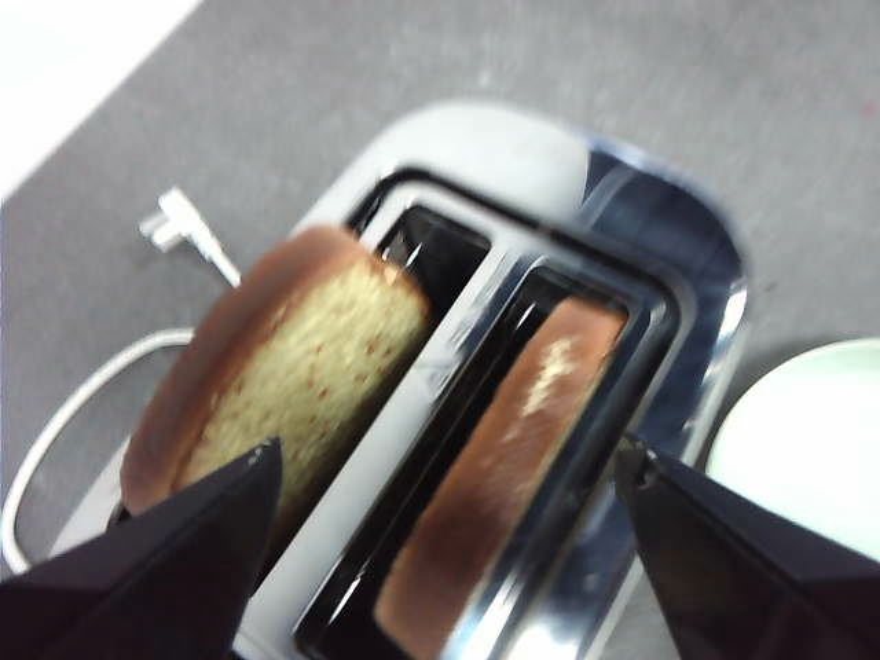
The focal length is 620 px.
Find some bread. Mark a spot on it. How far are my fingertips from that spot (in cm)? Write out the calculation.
Where the fingertips would meet: pixel (450, 456), depth: about 13.3 cm
Bread: pixel (498, 481), depth: about 14.6 cm
Forward = object depth - fingertip depth = 14.6 - 13.3 = 1.3 cm
Right of the fingertips: about 1.1 cm
Down from the fingertips: about 0.8 cm
Total distance = sqrt(forward^2 + right^2 + down^2) = sqrt(1.3^2 + 1.1^2 + 0.8^2) = 1.9 cm
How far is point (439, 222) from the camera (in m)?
0.225
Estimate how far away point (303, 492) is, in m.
0.205
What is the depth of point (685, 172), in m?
0.426
